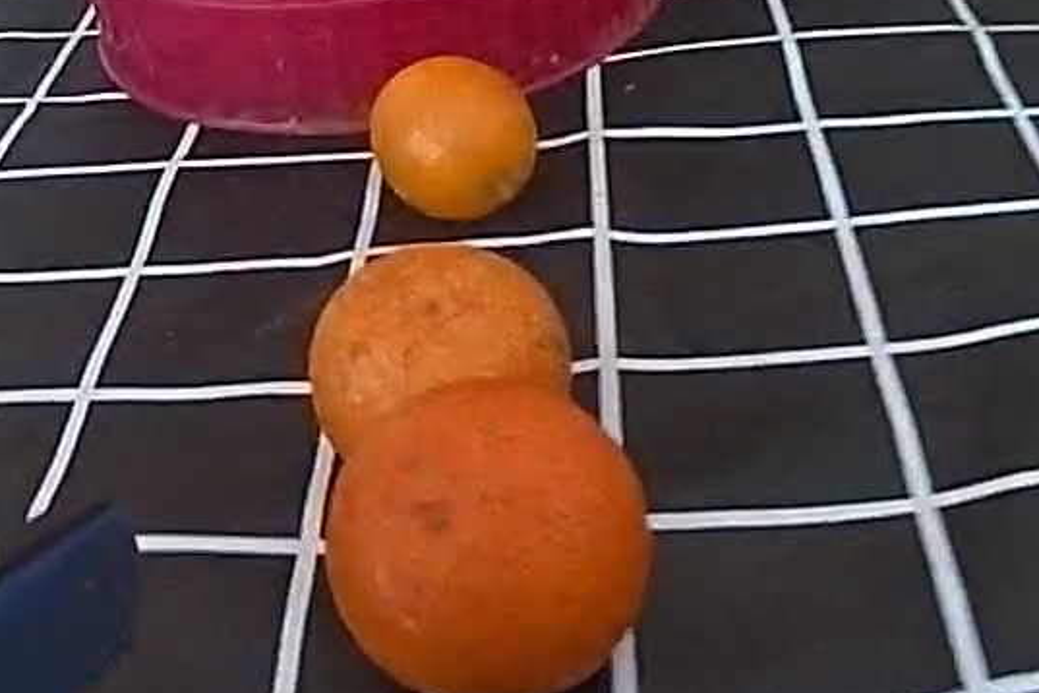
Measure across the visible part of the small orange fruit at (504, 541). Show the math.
Actual size ≈ 4.0 cm
Opposite edges: (328, 566), (646, 522)
Size in pixels = √((646 − 328)² + (566 − 522)²) = 321 px
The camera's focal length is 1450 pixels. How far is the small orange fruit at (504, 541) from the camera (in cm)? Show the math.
Depth = focal length × actual size / size in pixels = 1450 × 4.0 / 321 = 18.1 cm
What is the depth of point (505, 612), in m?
0.16
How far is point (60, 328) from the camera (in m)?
0.26
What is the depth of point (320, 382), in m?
0.20
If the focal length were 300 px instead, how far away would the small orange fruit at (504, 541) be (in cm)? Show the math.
Depth = focal length × actual size / size in pixels = 300 × 4.0 / 321 = 3.7 cm
